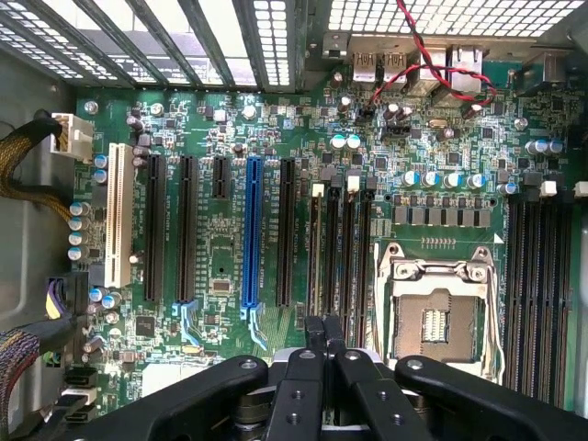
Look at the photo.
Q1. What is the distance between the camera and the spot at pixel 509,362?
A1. About 22 centimetres.

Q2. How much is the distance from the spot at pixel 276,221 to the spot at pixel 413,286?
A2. About 9 centimetres.

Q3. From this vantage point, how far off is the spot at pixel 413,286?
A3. About 22 centimetres.

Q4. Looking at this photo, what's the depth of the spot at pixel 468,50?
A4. About 19 centimetres.

